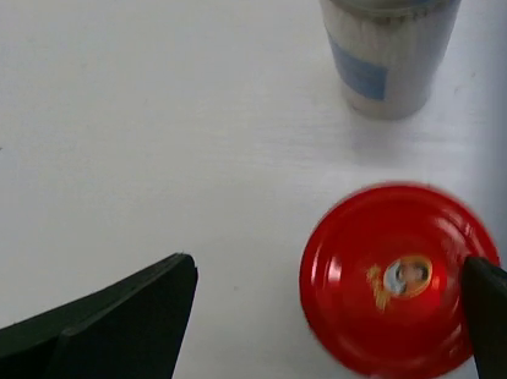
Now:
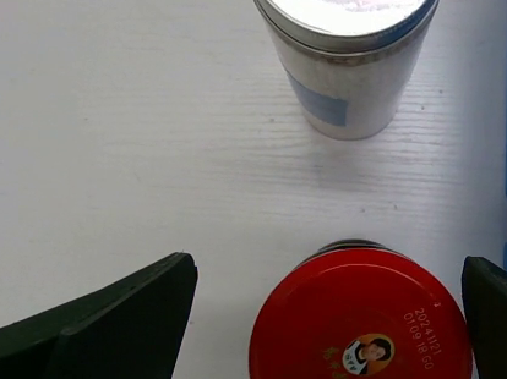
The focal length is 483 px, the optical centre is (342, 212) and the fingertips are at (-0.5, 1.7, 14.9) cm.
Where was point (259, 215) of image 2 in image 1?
[300, 189]
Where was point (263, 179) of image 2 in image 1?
[306, 155]
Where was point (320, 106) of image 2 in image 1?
[362, 78]
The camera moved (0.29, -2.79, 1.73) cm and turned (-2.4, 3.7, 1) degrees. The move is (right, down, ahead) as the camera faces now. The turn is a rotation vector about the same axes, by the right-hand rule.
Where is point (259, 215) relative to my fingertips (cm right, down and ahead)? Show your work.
Same point in image 1: (300, 189)
Lens distortion: small
With the camera's turn undone = (300, 189) rotated by (2.4, -3.7, -1) degrees = (268, 169)
Parallax in y = 169 - 215 = -46 px
Pixels from centre = 169 - 212 = -43 px
Depth = (focal length × move down - pixels from centre × move ahead) / parallax = (483 × (-2.79) - (-43) × 1.73) / (-46) = (-1347.57 - (-74.39)) / (-46) = -1273.18 / (-46) = 27.7 cm
Right of the camera = (x - centre x) × depth / focal length = (259 - 342) × 27.7 / 483 = -4.8 cm
Down from the camera = (y - centre y) × depth / focal length = (215 - 212) × 27.7 / 483 = 0.2 cm
Offset = (right, down, depth) - fingertips = (-4.8, 0.2, 27.7) - (-0.5, 1.7, 14.9) = (-4.3, -1.5, 12.8) cm
If I closed now, would that point be between the fingertips? no
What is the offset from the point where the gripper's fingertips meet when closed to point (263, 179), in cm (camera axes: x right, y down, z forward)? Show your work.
Same point in image 1: (306, 155)
Lens distortion: small
With the camera's turn undone = (306, 155) rotated by (2.4, -3.7, -1) degrees = (273, 135)
Parallax in y = 135 - 179 = -44 px
Pixels from centre = 135 - 212 = -77 px
Depth = (focal length × move down - pixels from centre × move ahead) / parallax = (483 × (-2.79) - (-77) × 1.73) / (-44) = (-1347.57 - (-133.21)) / (-44) = -1214.36 / (-44) = 27.6 cm
Right of the camera = (x - centre x) × depth / focal length = (263 - 342) × 27.6 / 483 = -4.5 cm
Down from the camera = (y - centre y) × depth / focal length = (179 - 212) × 27.6 / 483 = -1.9 cm
Offset = (right, down, depth) - fingertips = (-4.5, -1.9, 27.6) - (-0.5, 1.7, 14.9) = (-4.0, -3.6, 12.7) cm
If I closed now, would that point be between the fingertips? no
